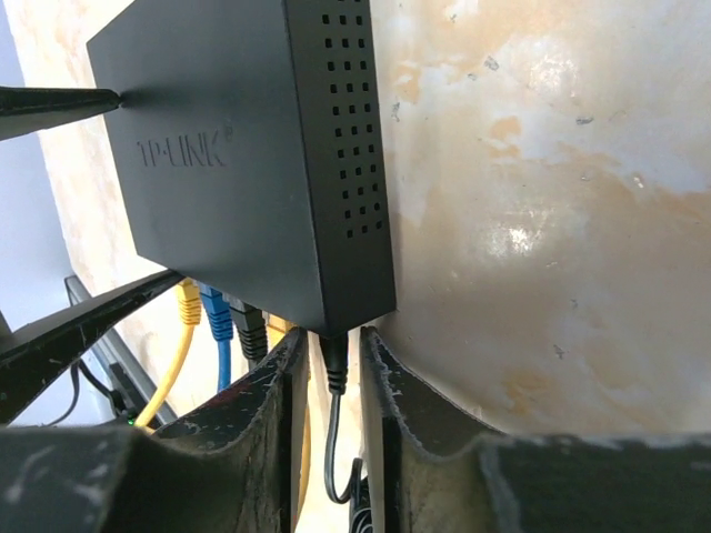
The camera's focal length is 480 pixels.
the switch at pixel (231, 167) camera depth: 13.8 centimeters
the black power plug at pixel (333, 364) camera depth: 14.0 centimeters
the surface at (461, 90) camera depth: 10.3 centimeters
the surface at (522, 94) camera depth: 9.3 centimeters
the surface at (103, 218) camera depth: 38.6 centimeters
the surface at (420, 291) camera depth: 12.9 centimeters
